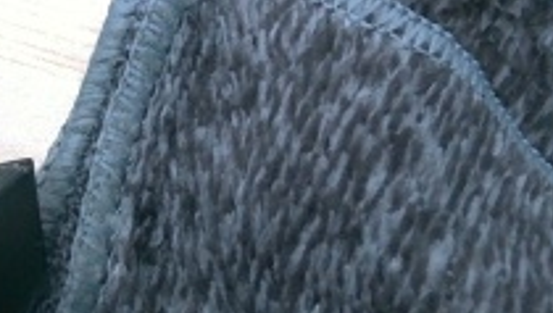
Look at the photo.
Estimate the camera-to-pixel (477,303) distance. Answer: ~80 mm
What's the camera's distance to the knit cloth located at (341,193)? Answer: ~82 mm
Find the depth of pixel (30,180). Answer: ~77 mm
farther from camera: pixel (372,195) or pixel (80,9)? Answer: Pixel (80,9)
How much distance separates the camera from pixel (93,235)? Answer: ~83 mm
